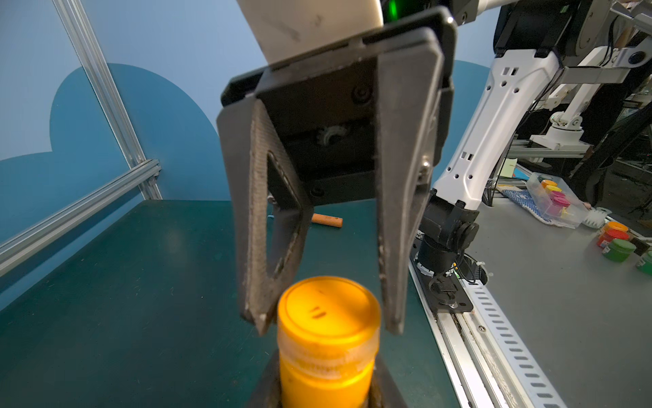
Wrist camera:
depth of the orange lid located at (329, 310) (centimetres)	7.0
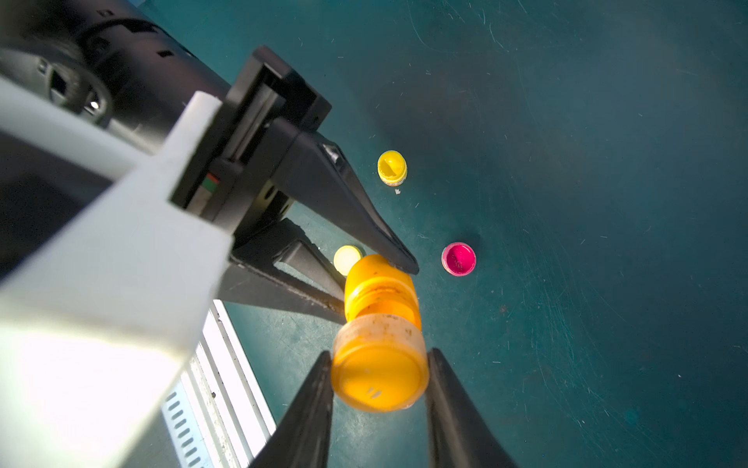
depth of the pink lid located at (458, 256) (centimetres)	28.5
